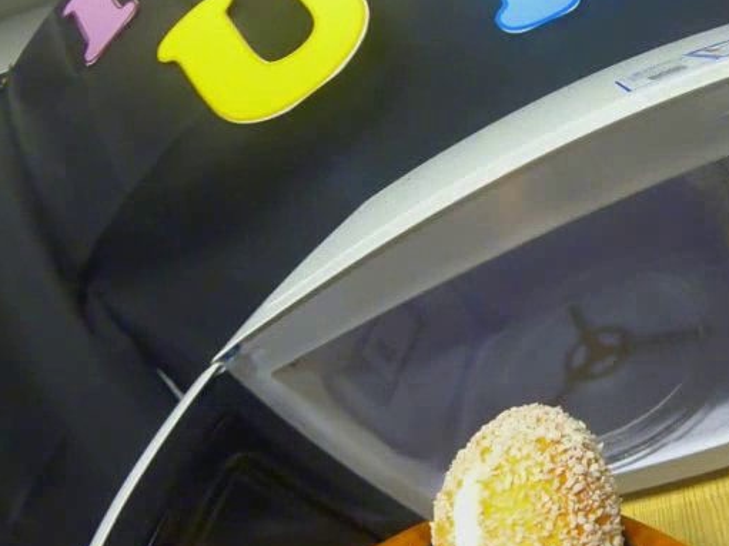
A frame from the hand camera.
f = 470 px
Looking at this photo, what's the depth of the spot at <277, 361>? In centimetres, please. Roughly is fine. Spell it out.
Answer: Twenty-six centimetres.
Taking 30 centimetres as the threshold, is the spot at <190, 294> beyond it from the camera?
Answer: Yes.
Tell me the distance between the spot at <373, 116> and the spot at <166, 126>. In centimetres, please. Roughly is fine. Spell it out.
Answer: Thirty-six centimetres.
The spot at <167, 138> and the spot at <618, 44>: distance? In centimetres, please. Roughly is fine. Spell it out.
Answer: Sixty-six centimetres.
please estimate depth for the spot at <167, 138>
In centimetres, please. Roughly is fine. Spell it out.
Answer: Sixty-eight centimetres.
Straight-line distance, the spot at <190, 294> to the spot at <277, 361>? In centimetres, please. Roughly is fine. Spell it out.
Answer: Fifty-five centimetres.
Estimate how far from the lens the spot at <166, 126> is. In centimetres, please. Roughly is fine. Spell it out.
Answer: Sixty-seven centimetres.
